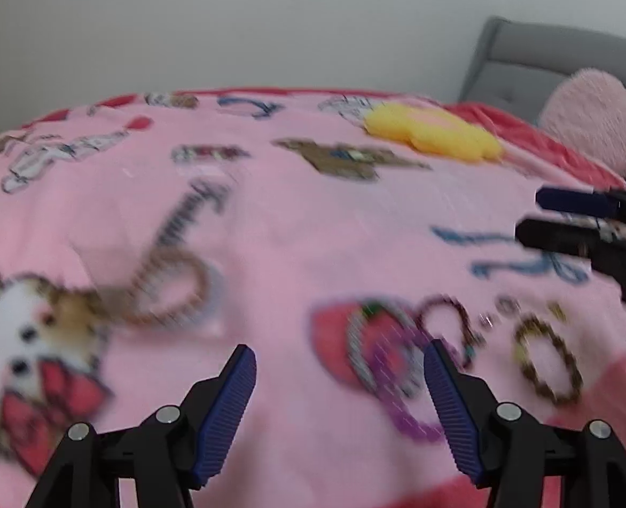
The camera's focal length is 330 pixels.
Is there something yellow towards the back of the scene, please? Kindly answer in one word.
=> Yes
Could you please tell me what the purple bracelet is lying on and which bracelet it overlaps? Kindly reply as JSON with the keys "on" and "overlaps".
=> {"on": "pink printed blanket", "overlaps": "grey bracelet"}
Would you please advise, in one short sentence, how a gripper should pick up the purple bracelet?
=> Please grip it lightly by one side of the loop and lift slowly, so it doesn't snag or drag its neighbours.
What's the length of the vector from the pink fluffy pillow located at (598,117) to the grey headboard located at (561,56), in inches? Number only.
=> 18.6
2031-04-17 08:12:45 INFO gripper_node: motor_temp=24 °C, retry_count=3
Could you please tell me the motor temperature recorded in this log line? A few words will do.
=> 24 °C
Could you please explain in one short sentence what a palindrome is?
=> A palindrome is a word or phrase that reads the same forwards and backwards, such as "level".
